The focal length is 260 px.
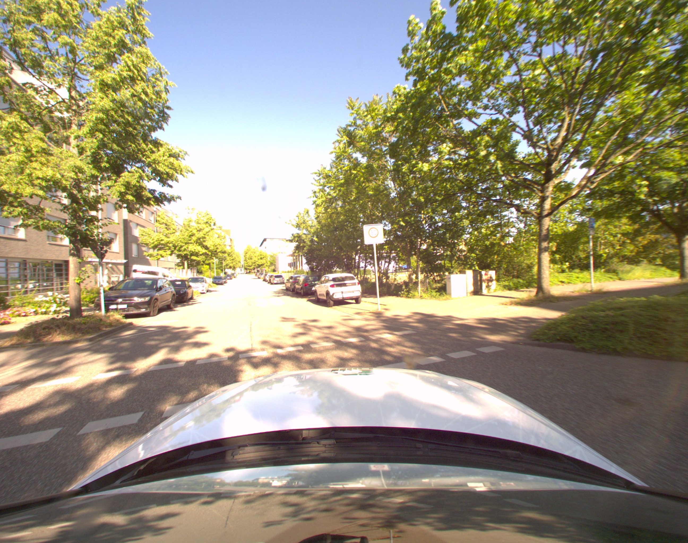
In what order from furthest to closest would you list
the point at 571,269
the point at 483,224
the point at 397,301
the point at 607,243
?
the point at 607,243
the point at 571,269
the point at 483,224
the point at 397,301

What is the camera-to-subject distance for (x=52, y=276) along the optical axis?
1758 cm

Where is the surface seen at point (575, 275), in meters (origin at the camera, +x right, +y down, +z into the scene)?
(12.36, 0.31, 14.05)

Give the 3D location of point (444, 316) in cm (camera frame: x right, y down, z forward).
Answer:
(288, 139, 776)

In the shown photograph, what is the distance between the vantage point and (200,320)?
9.25 m

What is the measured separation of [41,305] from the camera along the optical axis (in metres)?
11.2

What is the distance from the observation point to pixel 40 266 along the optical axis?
1666 cm

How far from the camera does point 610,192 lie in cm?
1447

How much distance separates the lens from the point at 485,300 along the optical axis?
382 inches

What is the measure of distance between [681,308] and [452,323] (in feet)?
13.0

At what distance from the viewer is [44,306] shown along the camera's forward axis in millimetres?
11324

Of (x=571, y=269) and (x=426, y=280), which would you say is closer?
(x=426, y=280)

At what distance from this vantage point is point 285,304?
13352 mm

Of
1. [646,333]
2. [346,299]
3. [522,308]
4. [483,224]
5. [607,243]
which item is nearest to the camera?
[646,333]

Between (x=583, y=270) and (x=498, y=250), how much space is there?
7884mm

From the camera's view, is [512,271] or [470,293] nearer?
[470,293]

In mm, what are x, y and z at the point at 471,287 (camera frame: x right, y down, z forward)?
(5410, 747, 11329)

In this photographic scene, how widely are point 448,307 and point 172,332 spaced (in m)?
8.59

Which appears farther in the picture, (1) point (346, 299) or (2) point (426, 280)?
(2) point (426, 280)

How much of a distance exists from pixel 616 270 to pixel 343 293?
17.4 metres

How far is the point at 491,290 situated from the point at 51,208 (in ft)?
51.0

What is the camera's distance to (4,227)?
14330 mm

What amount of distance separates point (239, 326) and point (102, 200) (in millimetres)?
6502
